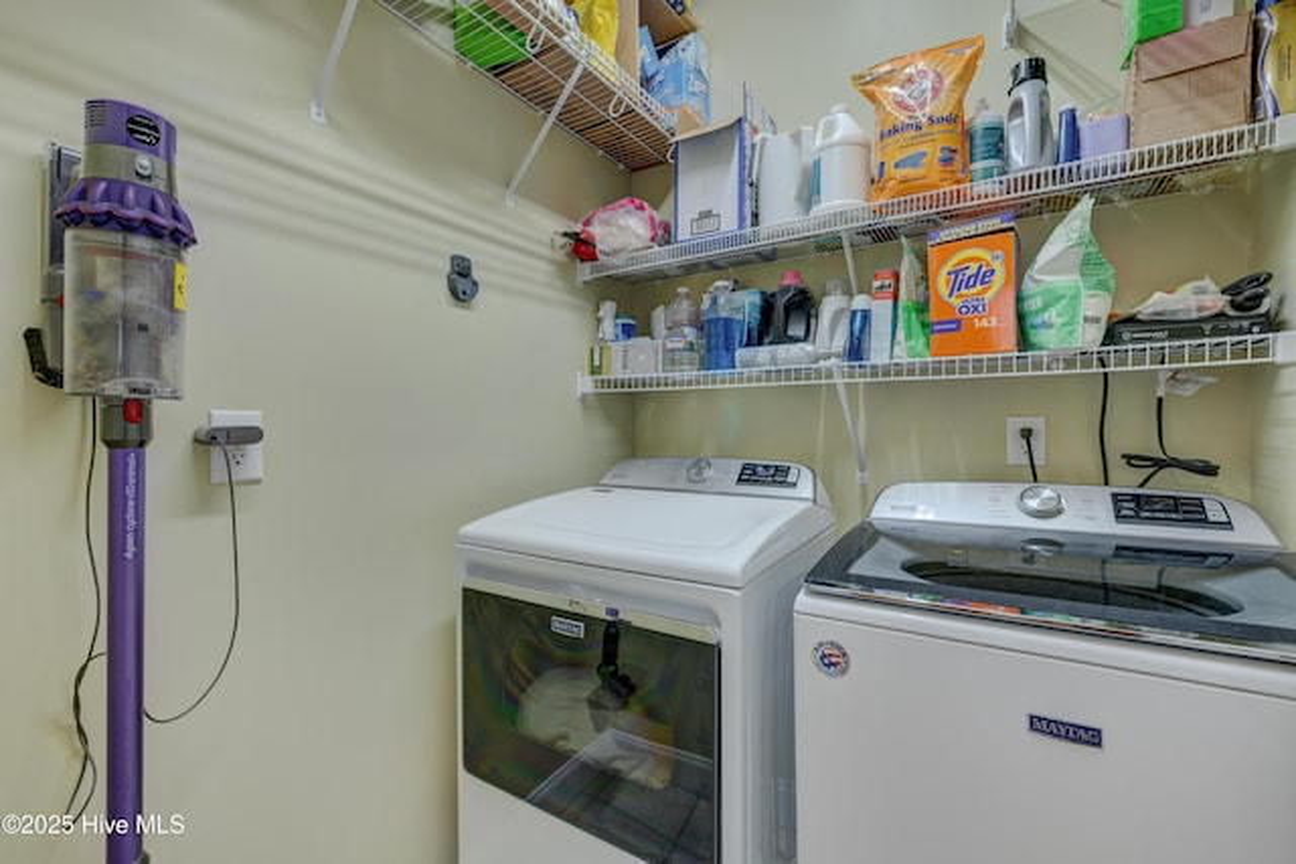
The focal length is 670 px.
Find the true width of the tide detergent box at pixel [973, 286].
0.19 m

What would you say the width of the baking soda bag at pixel [920, 116] is?
0.27 m

What does the tide detergent box at pixel [973, 286] measure lengthwise?
0.29 m

What length does the plastic bag on shelf at pixel [1066, 288] have?
0.32 m

would the plastic bag on shelf at pixel [1066, 288] be more than 0.11 m across
(Y/N)
Y

In this picture, how far from the camera is the baking soda bag at pixel [920, 116]?
1.50 m

Along the viewing direction, how far away is the plastic bag on shelf at pixel [1066, 288]?
1.35 m

